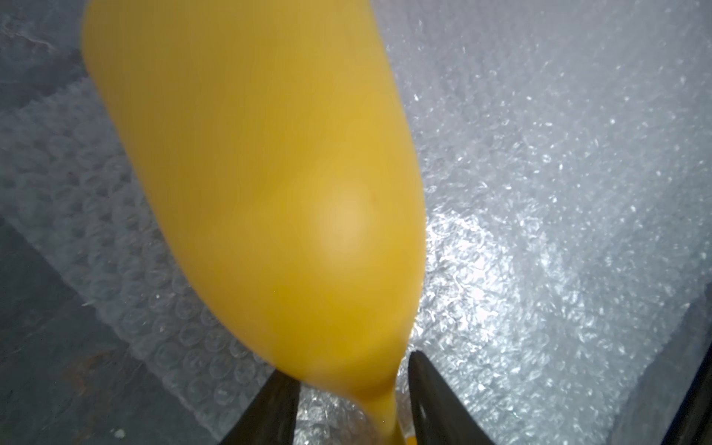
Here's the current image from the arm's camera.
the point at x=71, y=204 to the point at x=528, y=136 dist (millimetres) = 238
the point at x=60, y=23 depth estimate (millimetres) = 111
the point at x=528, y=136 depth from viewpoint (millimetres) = 155
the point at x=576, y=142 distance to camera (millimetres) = 163
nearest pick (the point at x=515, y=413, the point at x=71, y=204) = point at x=71, y=204
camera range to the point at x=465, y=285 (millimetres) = 139
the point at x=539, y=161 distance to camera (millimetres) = 155
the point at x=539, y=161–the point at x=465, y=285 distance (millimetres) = 88
